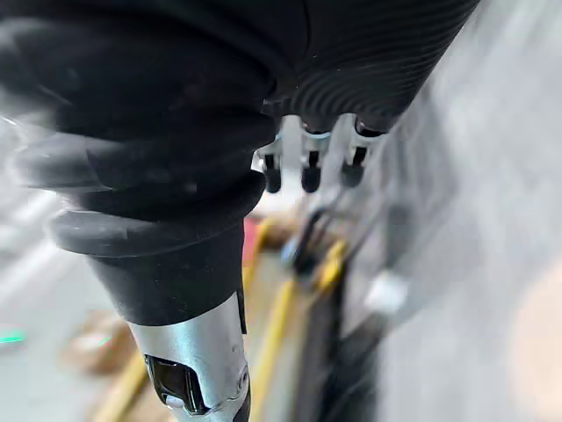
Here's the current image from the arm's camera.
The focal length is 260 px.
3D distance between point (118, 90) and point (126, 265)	3.8 cm
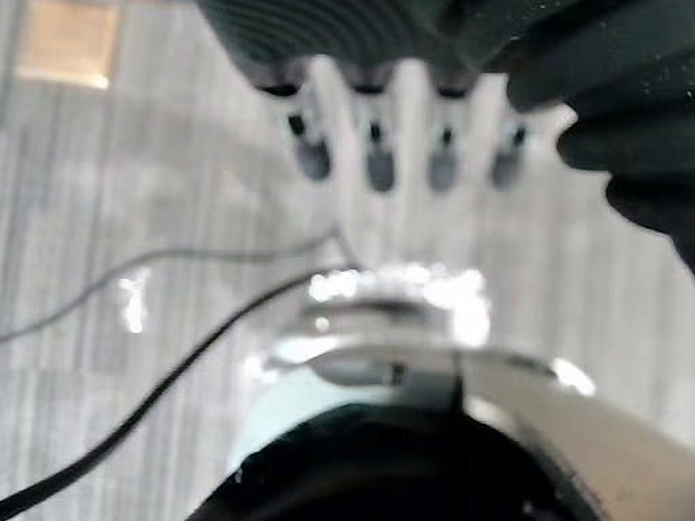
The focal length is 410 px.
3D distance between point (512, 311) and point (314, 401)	50.6 cm
